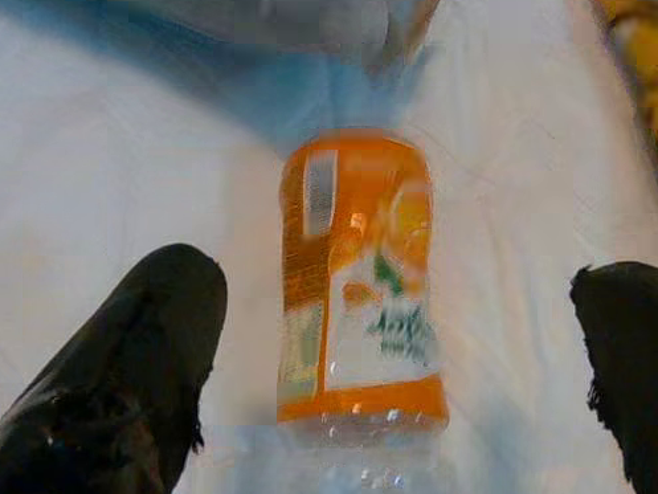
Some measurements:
**From the camera, how far is pixel (164, 118)?**
Roughly 22.5 cm

**From the camera, how far is the small plastic bottle at (358, 281)?**
Roughly 16.7 cm

**From the camera, how far is pixel (415, 439)?**
Roughly 17.6 cm

**From the camera, how far is pixel (449, 416)?**
Roughly 18.2 cm

